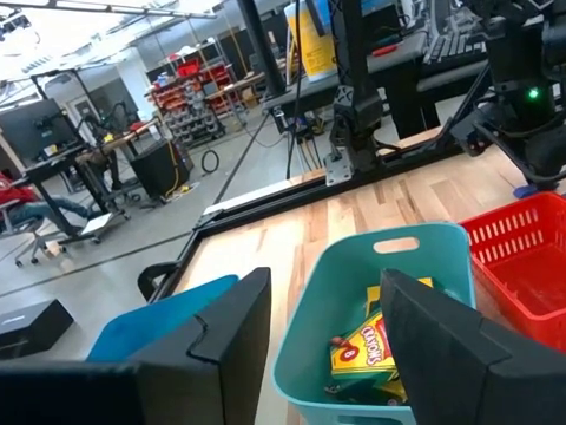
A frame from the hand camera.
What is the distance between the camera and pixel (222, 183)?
3.40 meters.
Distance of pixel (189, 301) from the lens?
0.46 meters.
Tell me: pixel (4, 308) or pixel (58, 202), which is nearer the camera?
Pixel (4, 308).
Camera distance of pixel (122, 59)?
4.16 meters.
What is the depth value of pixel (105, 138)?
3.58 meters.
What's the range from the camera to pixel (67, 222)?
3.44 meters.
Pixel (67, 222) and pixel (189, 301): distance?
3.49 meters.
